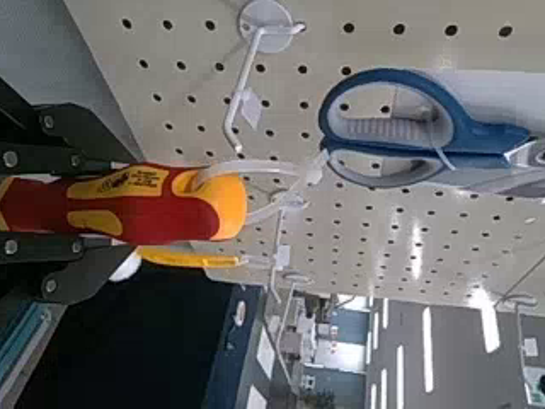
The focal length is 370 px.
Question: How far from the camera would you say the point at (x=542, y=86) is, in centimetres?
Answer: Around 13.4 centimetres.

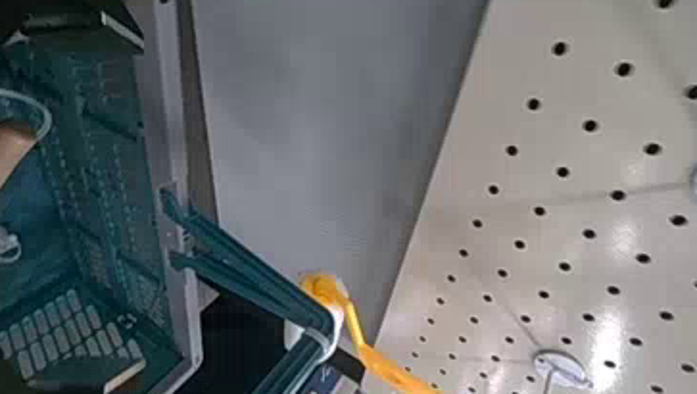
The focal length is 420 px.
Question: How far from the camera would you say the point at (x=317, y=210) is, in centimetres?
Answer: Around 41.4 centimetres.

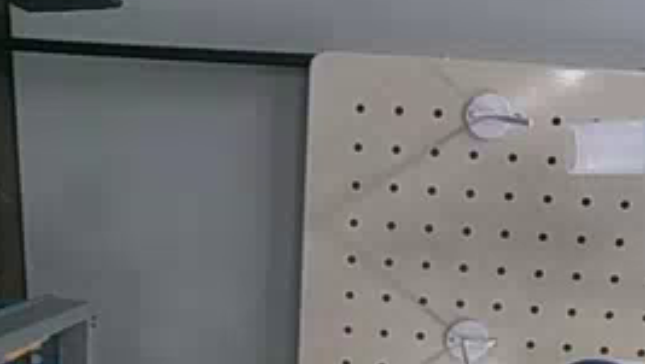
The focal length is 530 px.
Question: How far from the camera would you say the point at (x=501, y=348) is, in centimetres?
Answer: Around 39.0 centimetres.

